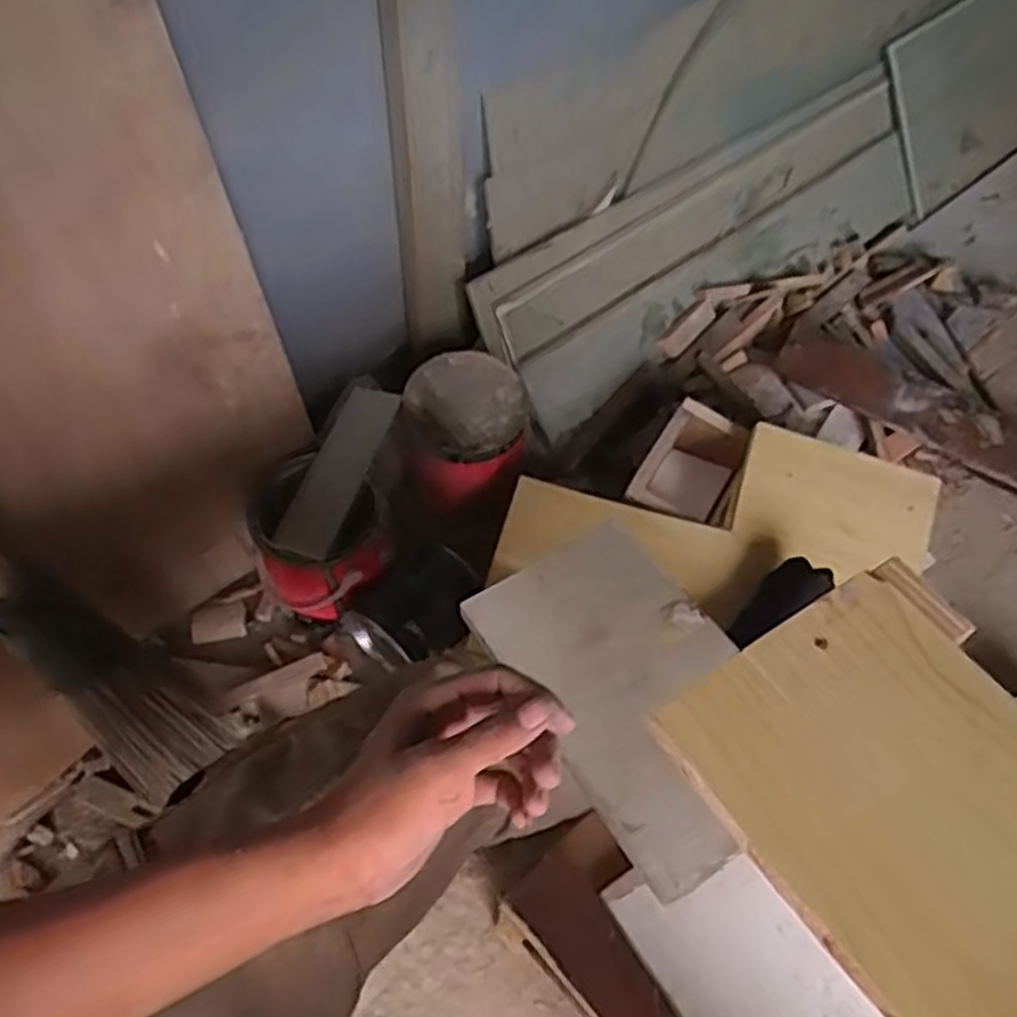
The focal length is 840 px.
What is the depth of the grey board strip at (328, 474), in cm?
97.1
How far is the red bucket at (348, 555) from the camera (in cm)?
99.1
